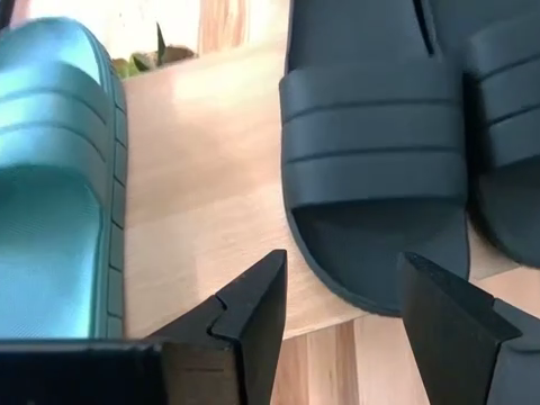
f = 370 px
[request] How far is the fingertip position from the teal slide at (39, 102)?
[reply] 182 mm.
[request] State the lateral offset of the black slide at (375, 161) with respect to the gripper tips.
[reply] 17 mm right.
[request] Say whether I should move up or down, in my camera's view, to point at the black slide at (375, 161).
[reply] Up.
[request] Measured only along the gripper's pointing direction, how far away from the fingertips is the black slide at (375, 161)?
[reply] 69 mm.
